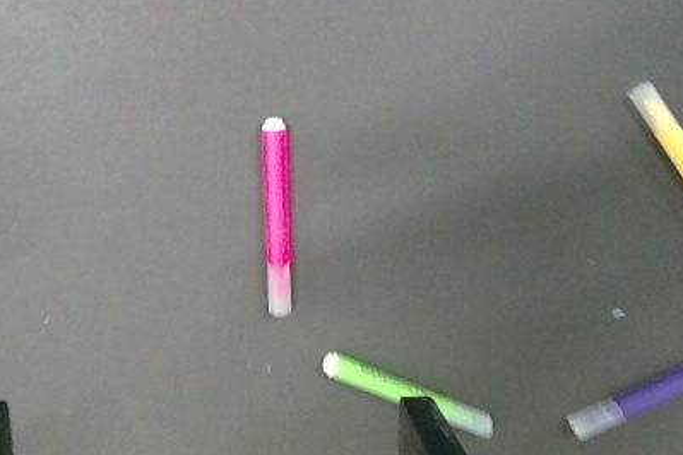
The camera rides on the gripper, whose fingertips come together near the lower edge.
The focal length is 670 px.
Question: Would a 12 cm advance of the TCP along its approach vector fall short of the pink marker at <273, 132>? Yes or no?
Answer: yes

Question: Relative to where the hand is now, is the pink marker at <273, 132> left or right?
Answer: right

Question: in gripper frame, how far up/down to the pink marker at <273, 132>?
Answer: 7.7 cm up

